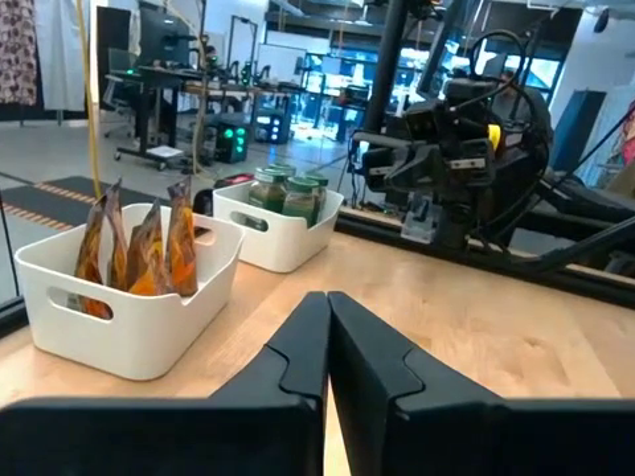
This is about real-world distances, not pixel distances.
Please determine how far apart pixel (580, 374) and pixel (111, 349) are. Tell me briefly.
Estimated: 46.1 cm.

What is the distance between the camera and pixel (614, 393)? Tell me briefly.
Close to 44.5 cm.

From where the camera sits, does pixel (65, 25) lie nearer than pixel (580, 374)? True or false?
false

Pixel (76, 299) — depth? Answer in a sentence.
It's roughly 31.2 cm from the lens.

